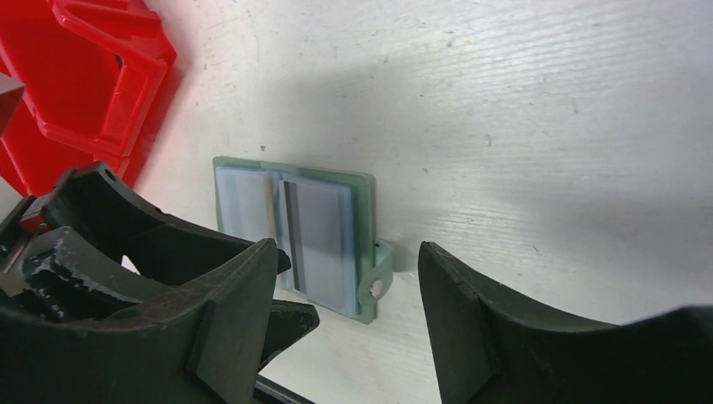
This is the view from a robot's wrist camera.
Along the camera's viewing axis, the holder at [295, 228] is 26.8 centimetres out.
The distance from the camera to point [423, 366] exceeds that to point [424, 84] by 4.6 centimetres.
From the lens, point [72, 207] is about 16.5 centimetres away.
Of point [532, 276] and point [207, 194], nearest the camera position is point [532, 276].
